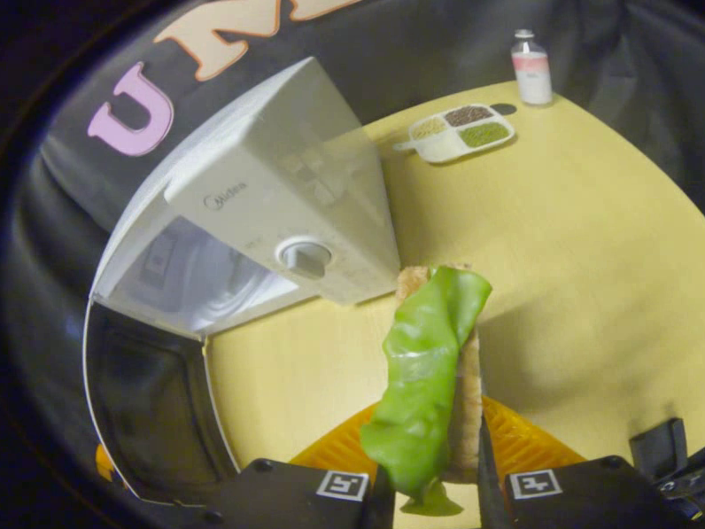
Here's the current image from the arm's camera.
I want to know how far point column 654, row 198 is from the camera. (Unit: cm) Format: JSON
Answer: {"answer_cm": 18.1}
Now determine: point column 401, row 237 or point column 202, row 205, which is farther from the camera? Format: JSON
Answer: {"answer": "point column 401, row 237"}
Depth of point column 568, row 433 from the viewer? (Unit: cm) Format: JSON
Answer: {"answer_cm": 14.9}
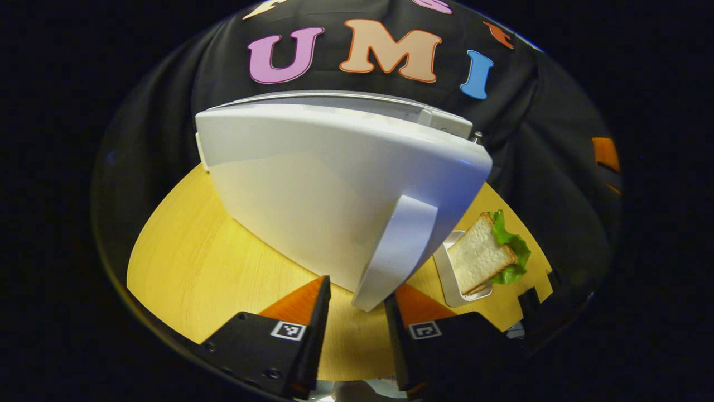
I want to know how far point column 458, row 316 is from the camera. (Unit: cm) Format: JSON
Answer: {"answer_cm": 6.5}
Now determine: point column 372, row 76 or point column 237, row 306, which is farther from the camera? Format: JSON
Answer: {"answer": "point column 372, row 76"}
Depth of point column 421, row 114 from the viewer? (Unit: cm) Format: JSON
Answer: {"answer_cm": 20.5}
